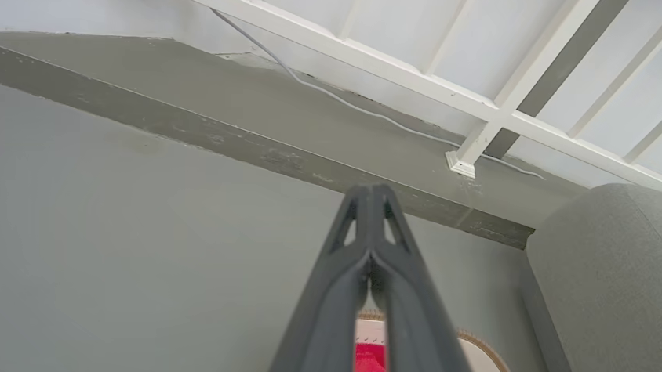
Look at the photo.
How far from the camera would you say the spot at pixel 49,287 is?
=> 0.499 meters
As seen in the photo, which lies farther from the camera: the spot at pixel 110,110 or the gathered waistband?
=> not in view
how far away is the basket @ 486,370 from the spot at pixel 354,143
=> 0.521 meters
How far is it from the spot at pixel 201,319 over to the spot at pixel 10,338?
=> 0.210 meters
